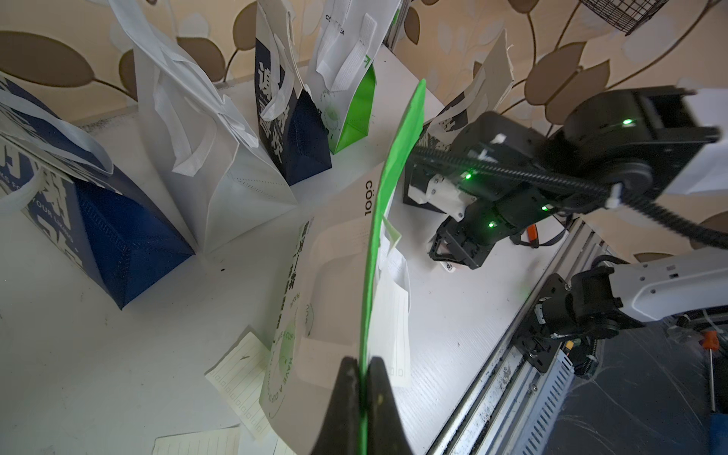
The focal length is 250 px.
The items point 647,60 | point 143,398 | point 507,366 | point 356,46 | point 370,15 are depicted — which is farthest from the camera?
point 647,60

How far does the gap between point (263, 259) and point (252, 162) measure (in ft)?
0.524

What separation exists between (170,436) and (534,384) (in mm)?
523

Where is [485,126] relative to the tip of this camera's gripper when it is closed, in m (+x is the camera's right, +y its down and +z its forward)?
(0.120, -0.142, 0.153)

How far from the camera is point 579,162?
0.228m

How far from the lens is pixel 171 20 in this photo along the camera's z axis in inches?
16.82

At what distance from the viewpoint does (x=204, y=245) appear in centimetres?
35.8

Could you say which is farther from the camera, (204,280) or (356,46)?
(356,46)

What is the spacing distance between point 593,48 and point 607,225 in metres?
0.377

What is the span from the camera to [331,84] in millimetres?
439

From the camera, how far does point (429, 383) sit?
385 millimetres

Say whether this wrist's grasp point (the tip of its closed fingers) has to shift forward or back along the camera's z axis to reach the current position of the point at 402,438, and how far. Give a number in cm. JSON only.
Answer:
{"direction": "back", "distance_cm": 3.4}

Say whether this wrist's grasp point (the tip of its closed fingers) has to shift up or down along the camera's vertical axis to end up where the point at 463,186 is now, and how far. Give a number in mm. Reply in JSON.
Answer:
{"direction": "up", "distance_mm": 93}

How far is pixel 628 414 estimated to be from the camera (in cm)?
44.3

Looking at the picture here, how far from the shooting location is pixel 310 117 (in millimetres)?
365

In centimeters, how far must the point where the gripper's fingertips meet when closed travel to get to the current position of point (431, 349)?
35.7

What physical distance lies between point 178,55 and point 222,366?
351mm

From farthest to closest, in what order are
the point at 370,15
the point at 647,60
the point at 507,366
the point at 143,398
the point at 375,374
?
the point at 647,60
the point at 507,366
the point at 370,15
the point at 143,398
the point at 375,374

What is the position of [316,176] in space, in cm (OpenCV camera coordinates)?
(-9.0, -9.1, 49.0)

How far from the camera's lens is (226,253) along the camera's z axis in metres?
0.390

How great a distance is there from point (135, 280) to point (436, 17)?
2.775ft

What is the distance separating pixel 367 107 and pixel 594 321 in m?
0.504

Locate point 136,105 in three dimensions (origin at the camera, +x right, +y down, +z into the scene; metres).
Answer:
(-0.418, -0.210, 0.468)

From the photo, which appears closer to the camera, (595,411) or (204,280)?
(204,280)

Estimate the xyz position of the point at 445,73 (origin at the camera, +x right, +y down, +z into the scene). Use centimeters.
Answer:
(23.9, -41.5, 73.4)

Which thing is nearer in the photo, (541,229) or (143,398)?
(143,398)

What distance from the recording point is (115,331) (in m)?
0.316
